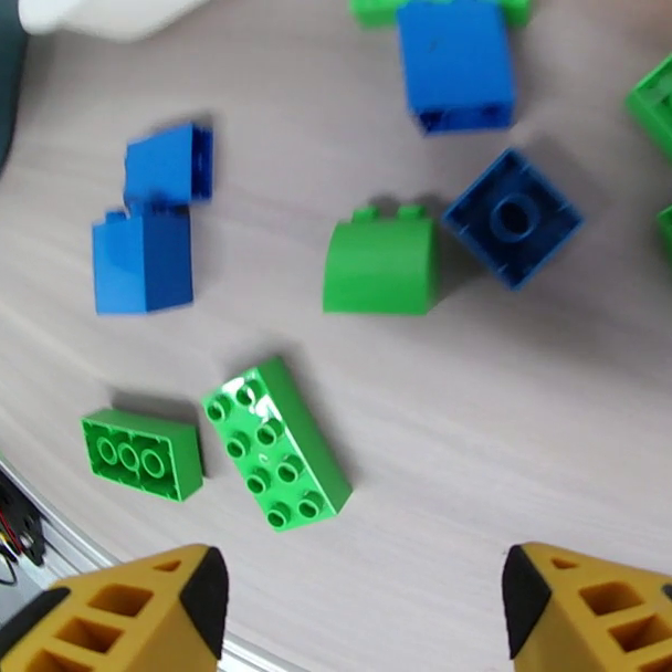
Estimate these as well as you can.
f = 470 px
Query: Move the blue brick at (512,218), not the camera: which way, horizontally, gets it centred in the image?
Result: Left
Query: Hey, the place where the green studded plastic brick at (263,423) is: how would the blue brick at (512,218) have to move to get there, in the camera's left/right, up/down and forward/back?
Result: Left by 3.2 in, then down by 2.7 in, then forward by 1.3 in
